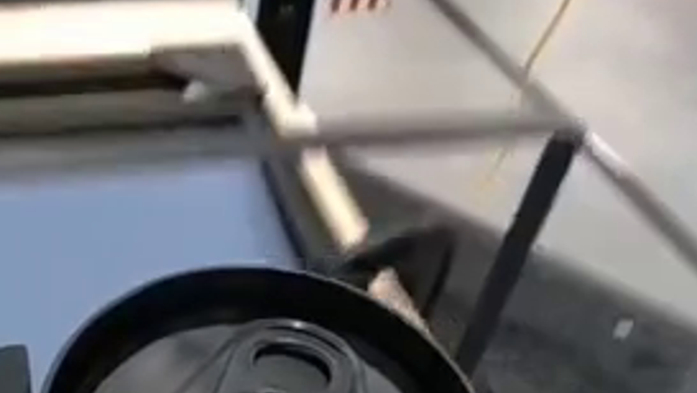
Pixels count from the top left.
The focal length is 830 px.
> In this picture, how far from the camera is the spot at pixel (44, 243)?
a) 40.3 cm b) 22.4 cm c) 72.5 cm
a) 40.3 cm
> Which is closer to the camera if you compare the spot at pixel (220, 294) and the spot at pixel (614, 355)?
a) the spot at pixel (614, 355) b) the spot at pixel (220, 294)
b) the spot at pixel (220, 294)
> Quick one: depth of the spot at pixel (126, 103)?
a) 24.5 cm b) 49.2 cm c) 99.0 cm
b) 49.2 cm
> In terms of depth, which comes first from the camera: the spot at pixel (557, 238) or the spot at pixel (509, 103)?
a) the spot at pixel (557, 238) b) the spot at pixel (509, 103)
a) the spot at pixel (557, 238)
> Let me know the depth of the spot at pixel (31, 103).
a) 47.8 cm b) 72.8 cm c) 110.9 cm
a) 47.8 cm
> distance the spot at pixel (557, 238) and the spot at pixel (220, 294)
a) 180.7 cm b) 122.7 cm
a) 180.7 cm
